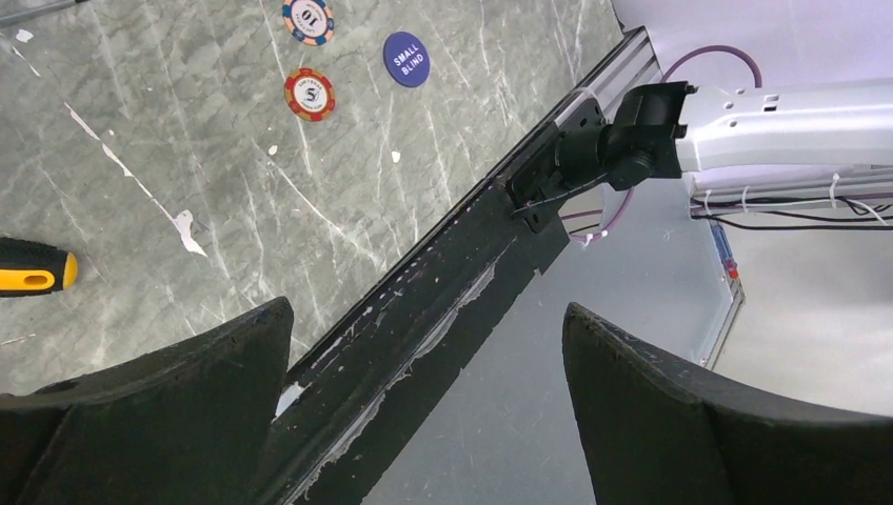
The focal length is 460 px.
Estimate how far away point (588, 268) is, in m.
0.571
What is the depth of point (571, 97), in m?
0.565
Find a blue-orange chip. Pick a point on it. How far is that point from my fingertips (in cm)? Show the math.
Where the fingertips would meet: pixel (426, 308), depth: about 14.9 cm
Blue-orange chip: pixel (305, 20), depth: about 34.7 cm
Ahead = object depth - fingertip depth = 34.7 - 14.9 = 19.8 cm
Right of the fingertips: about -10.1 cm
Down from the fingertips: about -19.8 cm
Distance = sqrt(ahead^2 + right^2 + down^2) = sqrt(19.8^2 + (-10.1)^2 + (-19.8)^2) = 29.8 cm
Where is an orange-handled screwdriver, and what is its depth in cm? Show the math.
Pixel: (38, 267)
Opposite edges: (38, 243), (38, 294)
Size in the image = 294 - 243 = 51 px
Actual size: about 2.6 cm
Depth = focal length * actual size / size in the image = 460 * 2.6 / 51 = 23.5 cm
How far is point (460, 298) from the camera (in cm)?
44.1
